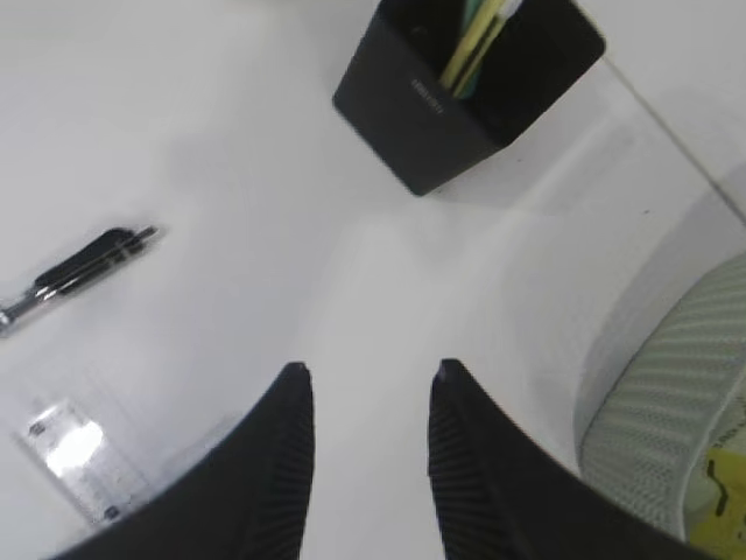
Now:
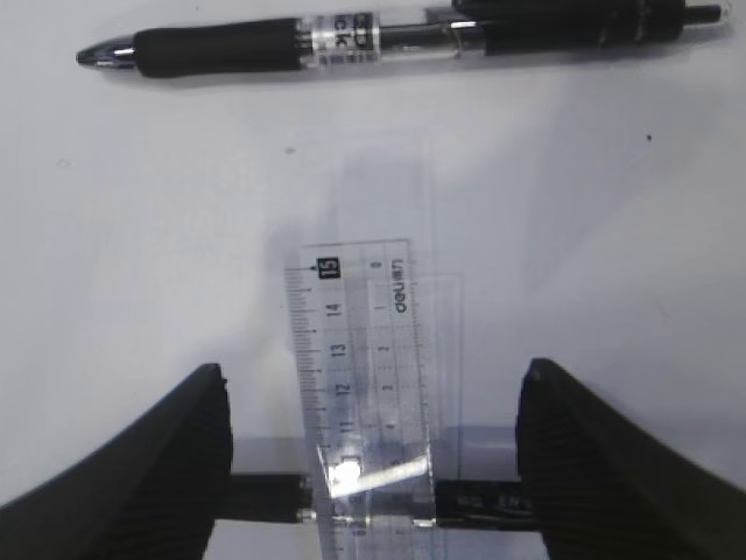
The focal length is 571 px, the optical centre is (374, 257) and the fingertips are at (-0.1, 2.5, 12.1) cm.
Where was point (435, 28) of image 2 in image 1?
[31, 298]
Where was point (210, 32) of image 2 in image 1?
out of view
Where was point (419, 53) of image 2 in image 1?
[31, 311]
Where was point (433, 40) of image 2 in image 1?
[33, 303]
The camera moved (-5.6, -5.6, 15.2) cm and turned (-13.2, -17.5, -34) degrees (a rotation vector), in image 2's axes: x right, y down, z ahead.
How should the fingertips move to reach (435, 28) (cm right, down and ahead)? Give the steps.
In image 1: (31, 298)
Lens distortion: small
Corrected for the turn = (31, 298) rotated by (13.2, 17.5, 34) degrees = (288, 38)
Disparity in x = 288 − 435 = -147 px
Pixels from centre = 288 − 374 = -86 px
Depth = (focal length × move right − pixels from centre × move ahead) / disparity = (571 × (-5.6) − (-86) × 15.2) / (-147) = (-3197.6 − (-1307.2)) / (-147) = -1890.4 / (-147) = 12.9 cm
Right of the camera = (x − centre x) × depth / focal length = (435 − 374) × 12.9 / 571 = 1.4 cm
Down from the camera = (y − centre y) × depth / focal length = (28 − 257) × 12.9 / 571 = -5.2 cm
Offset = (right, down, depth) − fingertips = (1.4, -5.2, 12.9) − (-0.1, 2.5, 12.1) = (1.5, -7.7, 0.8) cm
If I closed now, would that point be between the fingertips? no
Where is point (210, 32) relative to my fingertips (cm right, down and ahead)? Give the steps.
In image 1: out of view, so can't triangulate
Estimated depth ≈ 13.4 cm
Right of the camera = (x − centre x) × depth / focal length = (210 − 374) × 13.4 / 571 = -3.8 cm
Down from the camera = (y − centre y) × depth / focal length = (32 − 257) × 13.4 / 571 = -5.3 cm
Offset = (right, down, depth) − fingertips = (-3.8, -5.3, 13.4) − (-0.1, 2.5, 12.1) = (-3.7, -7.8, 1.3) cm
If I closed now, would that point be between the fingertips? no
